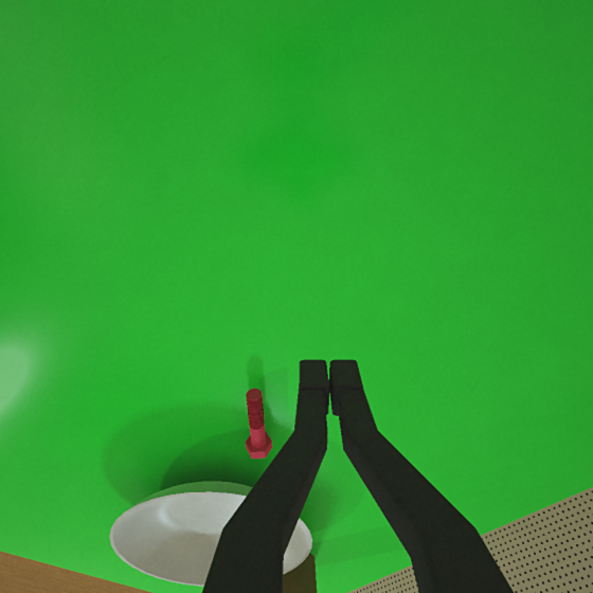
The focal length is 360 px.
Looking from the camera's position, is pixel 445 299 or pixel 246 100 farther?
pixel 445 299

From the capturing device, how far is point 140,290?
0.717ft

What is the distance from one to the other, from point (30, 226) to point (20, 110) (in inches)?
2.31

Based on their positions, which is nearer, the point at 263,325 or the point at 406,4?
the point at 406,4

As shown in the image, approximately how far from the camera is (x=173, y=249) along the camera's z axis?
205mm

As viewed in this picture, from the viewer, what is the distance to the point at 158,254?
8.11 inches

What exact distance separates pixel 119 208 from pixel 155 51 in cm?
7.7

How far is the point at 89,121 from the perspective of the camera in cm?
16.8

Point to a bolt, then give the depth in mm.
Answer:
[256, 424], 267 mm

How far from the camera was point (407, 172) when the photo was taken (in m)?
0.185

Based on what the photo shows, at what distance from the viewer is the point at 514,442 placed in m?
0.312

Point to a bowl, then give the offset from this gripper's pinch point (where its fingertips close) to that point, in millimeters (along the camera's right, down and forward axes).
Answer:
(187, 532), offset (-124, 218, 247)

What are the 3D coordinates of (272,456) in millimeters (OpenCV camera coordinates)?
(-21, 141, 313)

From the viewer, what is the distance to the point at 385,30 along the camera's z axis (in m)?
0.153

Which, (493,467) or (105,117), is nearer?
(105,117)

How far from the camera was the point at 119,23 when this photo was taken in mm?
149

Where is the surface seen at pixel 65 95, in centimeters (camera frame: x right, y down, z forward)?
(-10.5, -9.1, 16.2)

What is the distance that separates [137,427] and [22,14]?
10.32 inches

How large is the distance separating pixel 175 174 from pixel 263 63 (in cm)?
6.7
